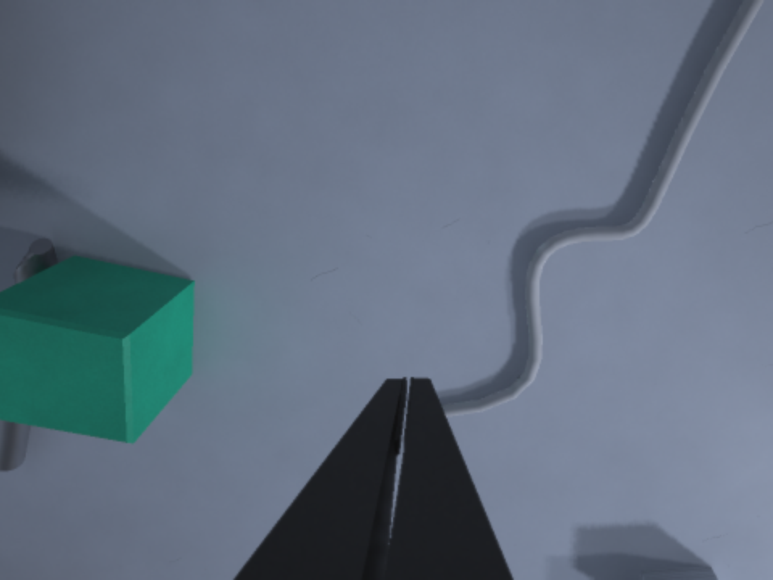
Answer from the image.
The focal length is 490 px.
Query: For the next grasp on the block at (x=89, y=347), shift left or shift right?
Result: I'm going with left.
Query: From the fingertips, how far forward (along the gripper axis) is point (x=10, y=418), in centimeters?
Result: 2.1 cm.
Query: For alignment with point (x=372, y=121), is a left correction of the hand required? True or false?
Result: true
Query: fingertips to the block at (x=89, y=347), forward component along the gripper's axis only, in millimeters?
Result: 21 mm in the pointing direction.
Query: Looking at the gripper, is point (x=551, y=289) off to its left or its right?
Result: From what I can see, right.
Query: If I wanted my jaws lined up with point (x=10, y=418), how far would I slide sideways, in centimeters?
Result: Should be 12.7 cm to the left.
